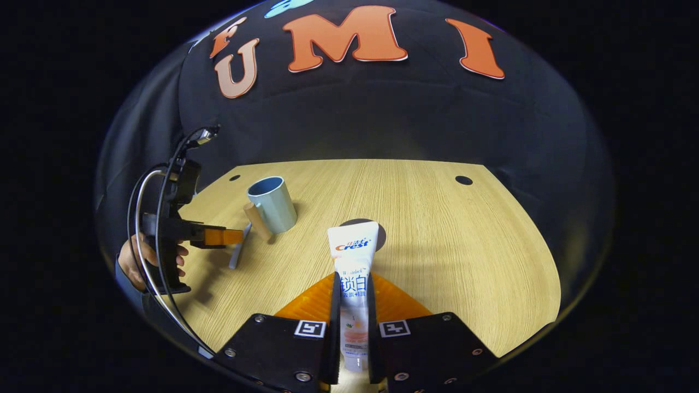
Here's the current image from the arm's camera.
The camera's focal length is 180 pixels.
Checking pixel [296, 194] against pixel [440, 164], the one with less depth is pixel [296, 194].
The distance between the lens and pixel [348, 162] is 21.2 inches.
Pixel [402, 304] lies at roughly 3.5 inches from the camera.
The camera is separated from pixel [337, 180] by 17.7 inches.
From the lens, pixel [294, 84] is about 15.5 inches away.
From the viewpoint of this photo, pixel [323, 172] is 19.7 inches away.
